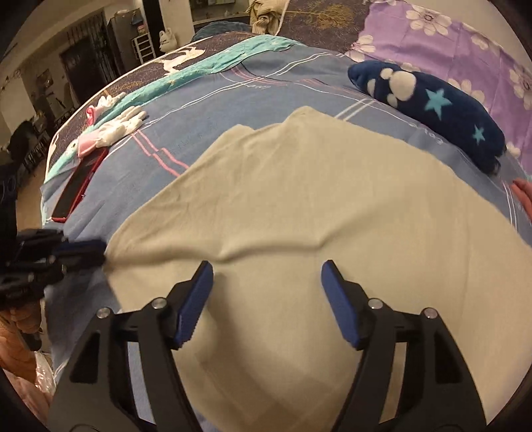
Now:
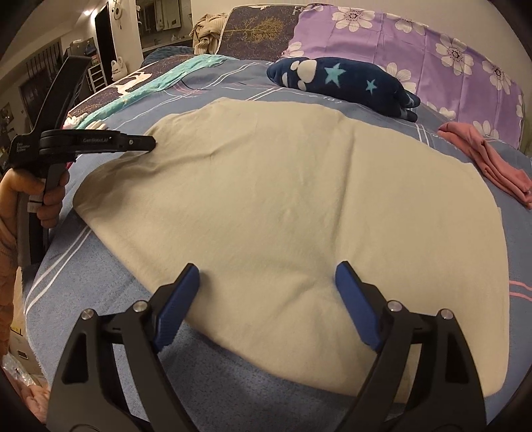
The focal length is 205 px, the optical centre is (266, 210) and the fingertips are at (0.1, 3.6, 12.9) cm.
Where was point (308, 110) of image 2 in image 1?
[424, 163]
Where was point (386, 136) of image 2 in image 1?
[493, 218]
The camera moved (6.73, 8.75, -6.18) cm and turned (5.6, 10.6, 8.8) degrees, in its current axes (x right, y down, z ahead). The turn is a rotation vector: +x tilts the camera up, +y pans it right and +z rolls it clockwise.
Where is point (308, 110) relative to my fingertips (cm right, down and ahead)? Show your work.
Same point in image 1: (424, 163)
Lens distortion: noticeable, but triangulation still works here
Corrected for the turn = (424, 163) rotated by (-5.6, -10.6, -8.8) degrees = (362, 170)
Shift in y = 170 - 110 = 60 px
Pixels from centre = 170 - 210 = -40 px
Depth = (focal length * move down - pixels from centre * move ahead) / shift = (205 * 8.75 - (-40) * (-6.18)) / 60 = (1793.75 - 247.2) / 60 = 1546.55 / 60 = 25.8 cm
Right of the camera: about 5.9 cm
Down from the camera: about -14.1 cm
Offset = (right, down, depth) - fingertips = (5.9, -14.1, 25.8) - (0.1, 3.6, 12.9) = (5.8, -17.7, 12.9) cm
If I closed now, would that point be between the fingertips? no
